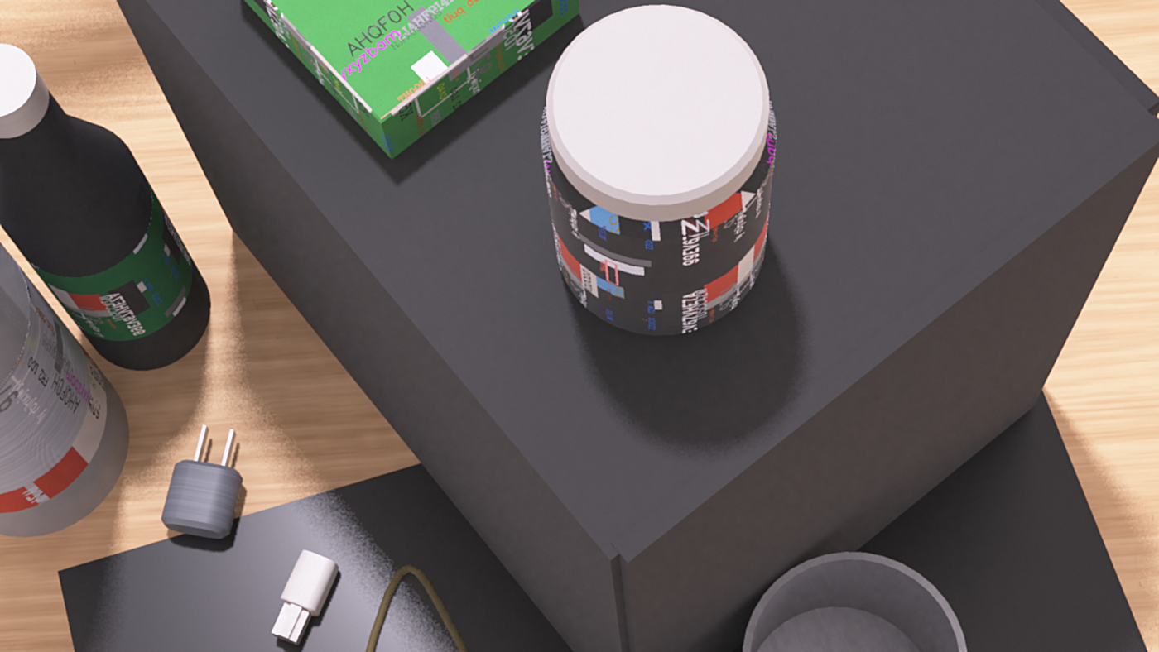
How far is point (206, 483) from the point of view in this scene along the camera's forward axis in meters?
0.915

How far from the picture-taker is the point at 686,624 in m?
0.774

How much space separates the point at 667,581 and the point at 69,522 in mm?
352

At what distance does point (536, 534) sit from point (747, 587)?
10.4 centimetres

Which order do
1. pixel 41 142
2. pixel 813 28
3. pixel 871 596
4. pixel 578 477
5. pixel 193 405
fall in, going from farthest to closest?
pixel 193 405 > pixel 871 596 > pixel 41 142 > pixel 813 28 > pixel 578 477

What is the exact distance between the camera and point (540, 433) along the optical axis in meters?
0.644

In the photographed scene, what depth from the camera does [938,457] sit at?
863 mm

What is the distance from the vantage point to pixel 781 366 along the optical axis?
0.648 m

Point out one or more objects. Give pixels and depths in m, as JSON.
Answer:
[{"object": "plug", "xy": [304, 595], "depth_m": 0.900}, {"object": "jar", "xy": [659, 168], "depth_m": 0.562}]

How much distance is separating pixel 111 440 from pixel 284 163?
0.282 meters

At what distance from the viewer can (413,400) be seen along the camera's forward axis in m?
0.800

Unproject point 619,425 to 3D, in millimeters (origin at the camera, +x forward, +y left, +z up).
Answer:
(643, -12, -31)

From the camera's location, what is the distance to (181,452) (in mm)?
942

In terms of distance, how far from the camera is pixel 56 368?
0.836 m

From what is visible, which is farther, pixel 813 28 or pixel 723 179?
pixel 813 28

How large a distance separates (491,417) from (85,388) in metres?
0.292

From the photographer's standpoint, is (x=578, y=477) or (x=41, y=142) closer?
(x=578, y=477)

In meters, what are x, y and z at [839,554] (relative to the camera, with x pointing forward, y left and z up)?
(0.822, -0.103, -0.091)
